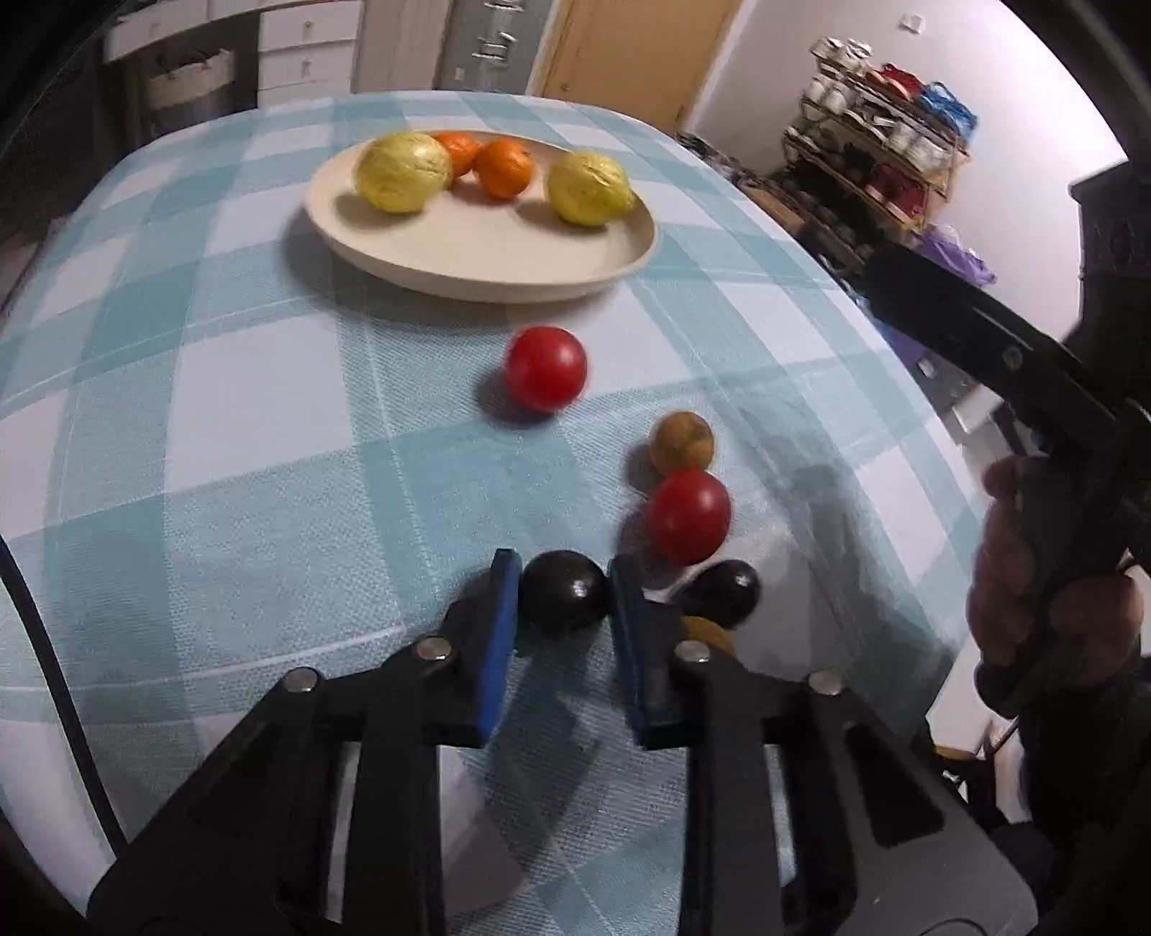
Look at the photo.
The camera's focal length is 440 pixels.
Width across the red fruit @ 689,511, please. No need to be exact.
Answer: Around 3 centimeters.
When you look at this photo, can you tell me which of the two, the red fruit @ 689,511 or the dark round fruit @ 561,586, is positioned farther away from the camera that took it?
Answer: The red fruit.
